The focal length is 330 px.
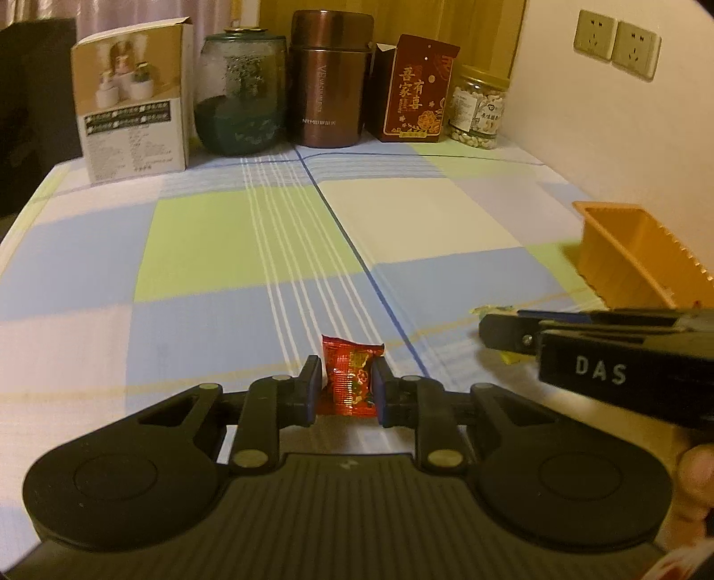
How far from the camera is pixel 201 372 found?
172 mm

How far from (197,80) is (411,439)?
420 millimetres

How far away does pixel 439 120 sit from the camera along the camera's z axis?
0.469 m

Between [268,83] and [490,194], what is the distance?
1.005 feet

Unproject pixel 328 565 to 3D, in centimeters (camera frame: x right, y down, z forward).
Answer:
(-0.3, 4.1, 3.5)

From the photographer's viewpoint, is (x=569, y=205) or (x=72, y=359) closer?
(x=72, y=359)

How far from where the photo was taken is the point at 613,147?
1.258 ft

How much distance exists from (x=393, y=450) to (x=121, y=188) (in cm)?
37.7

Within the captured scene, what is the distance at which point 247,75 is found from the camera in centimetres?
32.2

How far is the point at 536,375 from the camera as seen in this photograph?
0.194 m

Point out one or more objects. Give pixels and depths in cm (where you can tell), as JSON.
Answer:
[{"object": "orange tray", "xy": [633, 254]}, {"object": "desk", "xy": [250, 250], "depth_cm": 25.7}, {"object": "red candy", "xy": [349, 383], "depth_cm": 14.6}]

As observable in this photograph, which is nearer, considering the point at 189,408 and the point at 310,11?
the point at 189,408

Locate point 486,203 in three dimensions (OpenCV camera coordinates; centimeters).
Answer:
(16.5, -9.4, 36.4)

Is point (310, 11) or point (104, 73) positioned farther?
point (310, 11)

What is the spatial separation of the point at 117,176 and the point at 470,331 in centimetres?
40.6

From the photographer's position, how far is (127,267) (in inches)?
8.79

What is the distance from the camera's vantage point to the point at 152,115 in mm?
288

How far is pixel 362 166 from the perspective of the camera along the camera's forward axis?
39.6 centimetres
